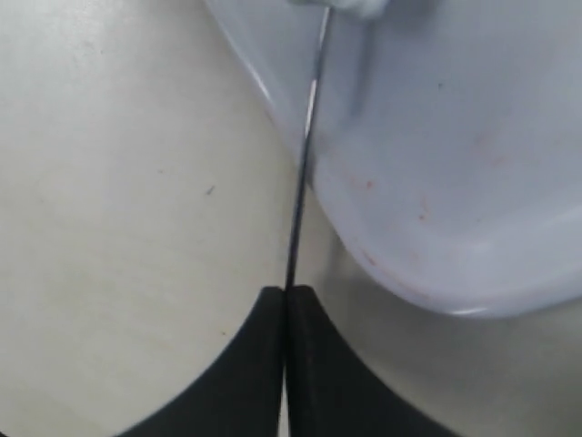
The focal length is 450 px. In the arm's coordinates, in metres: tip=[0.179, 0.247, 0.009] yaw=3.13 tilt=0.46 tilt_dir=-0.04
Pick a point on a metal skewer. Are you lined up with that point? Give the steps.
Metal skewer: at (297, 208)
Where the gripper would land: (309, 292)
Gap right in the image ≈ -0.005 m
Gap up in the image ≈ 0.025 m
Image right, in the arm's axes = (cos(yaw), sin(yaw)) = (cos(3.13), sin(3.13)) = (-1.000, 0.012)
Image up, in the arm's axes = (-sin(yaw), cos(yaw)) = (-0.012, -1.000)
Move = gap right × image right + gap up × image up = -0.005 × (-1.000, 0.012) + 0.025 × (-0.012, -1.000) = (0.005, -0.025) m
New position = tip + move = (0.179, 0.247) + (0.005, -0.025) = (0.184, 0.222) m
Distance to move = √(0.005² + (-0.025)²) = 0.025 m
Lined up (within 0.02 m)? 0.025 ≥ 0.02, so no
